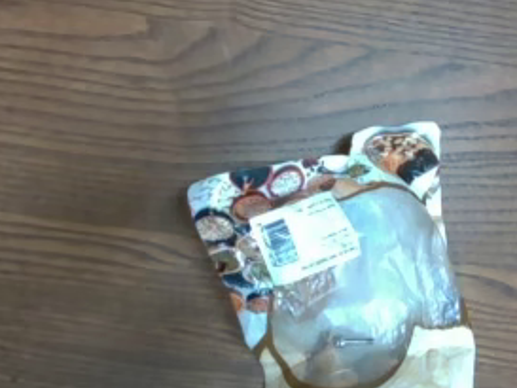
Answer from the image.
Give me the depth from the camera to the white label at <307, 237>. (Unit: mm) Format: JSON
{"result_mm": 317}
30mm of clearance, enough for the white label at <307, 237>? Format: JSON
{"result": false}
